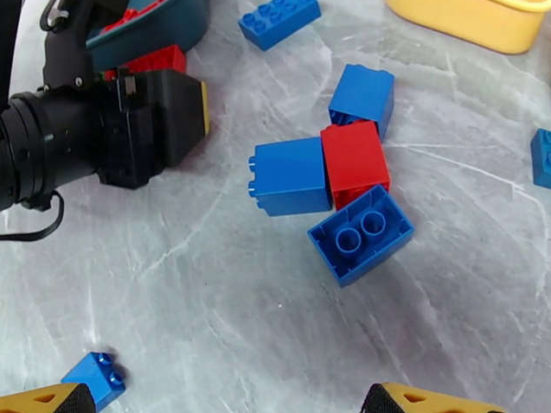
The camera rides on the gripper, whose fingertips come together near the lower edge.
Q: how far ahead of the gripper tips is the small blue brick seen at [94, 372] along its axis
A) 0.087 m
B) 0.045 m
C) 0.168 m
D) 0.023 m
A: A
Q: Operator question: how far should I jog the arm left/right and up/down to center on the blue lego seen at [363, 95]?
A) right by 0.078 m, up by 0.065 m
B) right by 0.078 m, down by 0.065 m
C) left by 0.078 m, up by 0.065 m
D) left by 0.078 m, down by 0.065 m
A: A
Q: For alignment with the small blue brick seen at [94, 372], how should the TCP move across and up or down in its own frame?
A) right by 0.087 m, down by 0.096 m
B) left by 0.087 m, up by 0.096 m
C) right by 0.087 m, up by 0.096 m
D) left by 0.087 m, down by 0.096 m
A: D
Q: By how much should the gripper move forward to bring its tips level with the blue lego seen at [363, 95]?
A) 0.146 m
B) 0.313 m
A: A
